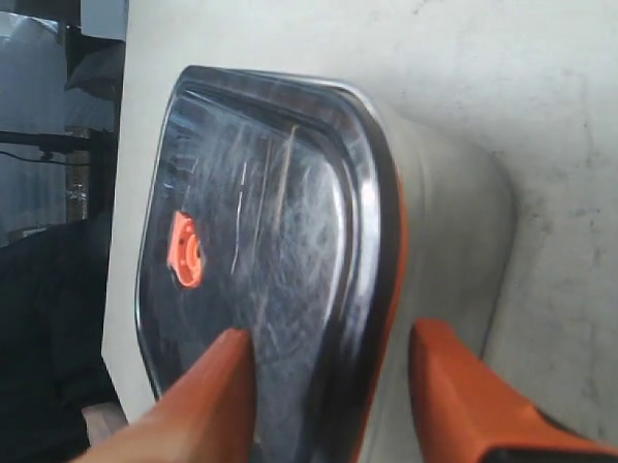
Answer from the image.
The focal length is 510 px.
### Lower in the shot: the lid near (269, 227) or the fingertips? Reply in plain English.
The fingertips are lower in the shot.

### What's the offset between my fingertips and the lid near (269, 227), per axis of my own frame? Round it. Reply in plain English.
The gripper-frame move from the fingertips to the lid near (269, 227) is 2cm left, 2cm up and 4cm forward.

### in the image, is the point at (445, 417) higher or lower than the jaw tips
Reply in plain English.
The point at (445, 417) is lower in the image.

